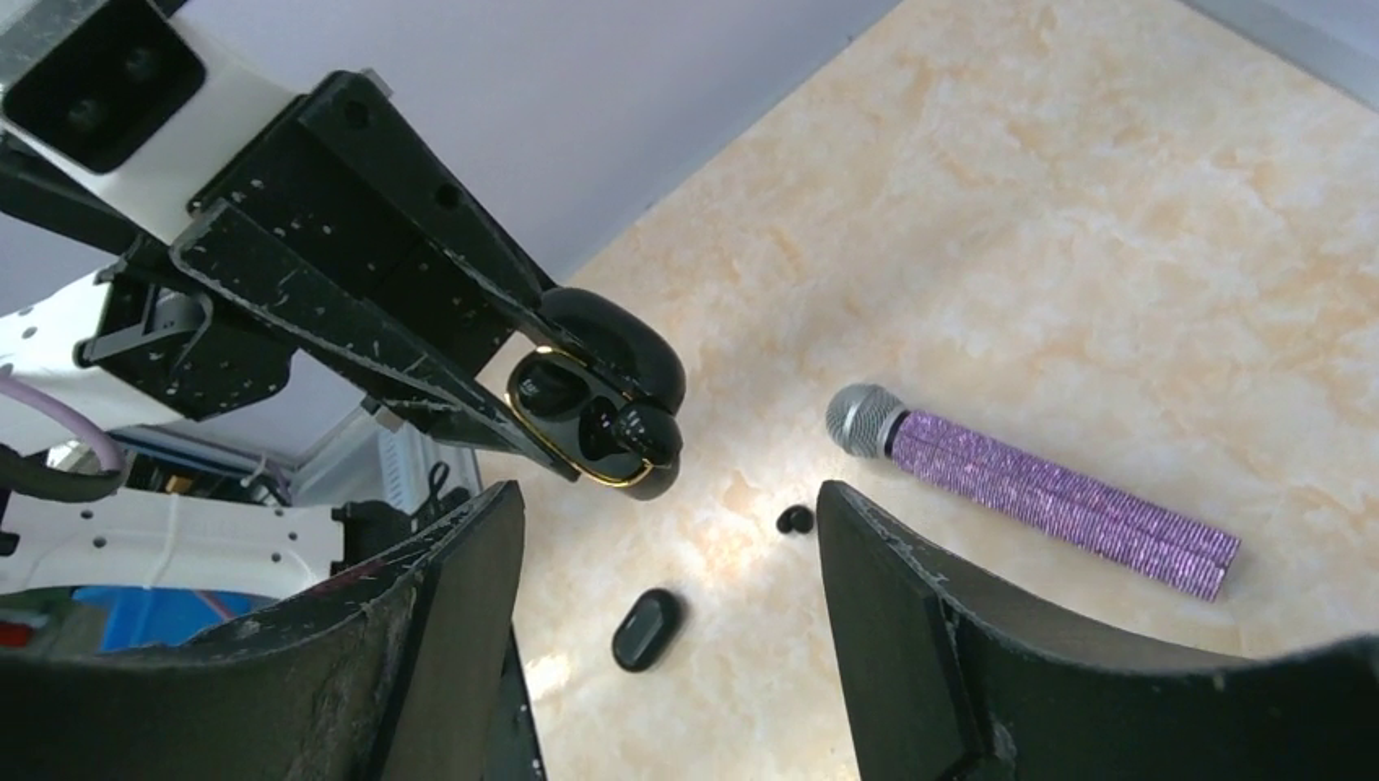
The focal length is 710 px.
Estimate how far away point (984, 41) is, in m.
0.57
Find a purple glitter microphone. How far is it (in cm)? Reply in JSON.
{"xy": [1179, 552], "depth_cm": 35.5}
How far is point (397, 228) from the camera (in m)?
0.23
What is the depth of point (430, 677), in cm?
9.0
